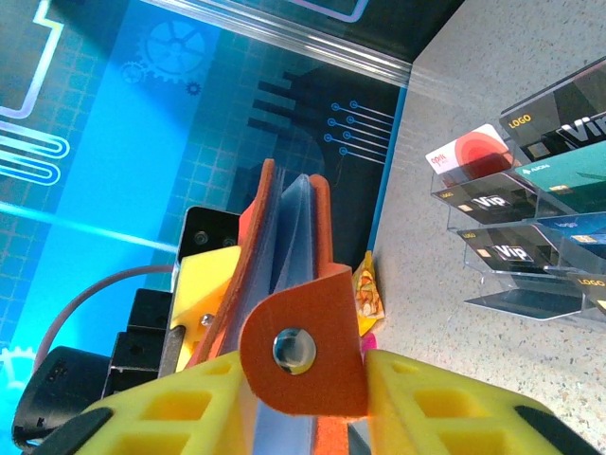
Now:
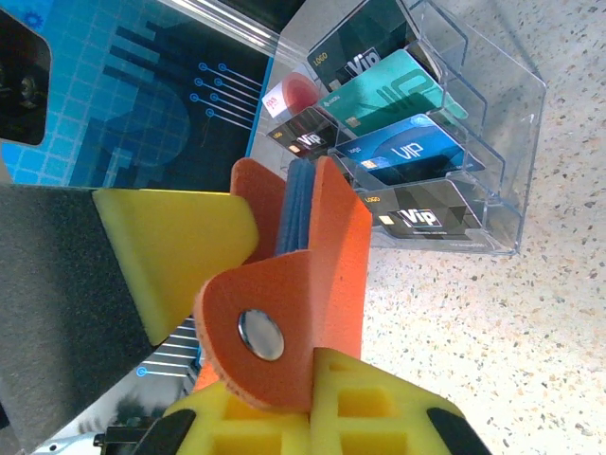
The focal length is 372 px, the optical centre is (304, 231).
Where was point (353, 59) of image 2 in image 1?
[574, 122]
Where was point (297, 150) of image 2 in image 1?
[469, 209]
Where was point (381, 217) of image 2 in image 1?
[599, 301]
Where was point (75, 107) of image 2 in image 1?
[225, 159]
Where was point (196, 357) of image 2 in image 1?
hidden
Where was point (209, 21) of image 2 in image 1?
[341, 62]
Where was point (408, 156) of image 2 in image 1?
out of view
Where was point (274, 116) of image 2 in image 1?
[439, 172]
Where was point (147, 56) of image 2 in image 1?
[284, 104]
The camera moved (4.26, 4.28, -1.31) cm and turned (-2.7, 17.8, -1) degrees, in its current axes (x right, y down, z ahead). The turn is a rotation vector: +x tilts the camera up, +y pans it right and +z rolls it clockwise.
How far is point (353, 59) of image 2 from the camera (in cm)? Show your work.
In image 1: (574, 122)
Lens distortion: small
Corrected for the turn = (574, 122) rotated by (2.7, -17.8, 1) degrees = (430, 124)
Shift in x = 430 - 353 = 77 px
Pixels from centre = 430 - 304 = 126 px
Depth = (focal length × move right - pixels from centre × move ahead) / shift = (372 × 4.26 - 126 × (-1.31)) / 77 = (1584.72 - (-165.06)) / 77 = 1749.78 / 77 = 22.7 cm
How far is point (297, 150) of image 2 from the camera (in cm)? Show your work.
In image 1: (469, 209)
Lens distortion: small
Corrected for the turn = (469, 209) rotated by (2.7, -17.8, 1) degrees = (345, 195)
Shift in x = 345 - 297 = 48 px
Pixels from centre = 345 - 304 = 41 px
Depth = (focal length × move right - pixels from centre × move ahead) / shift = (372 × 4.26 - 41 × (-1.31)) / 48 = (1584.72 - (-53.71)) / 48 = 1638.43 / 48 = 34.1 cm
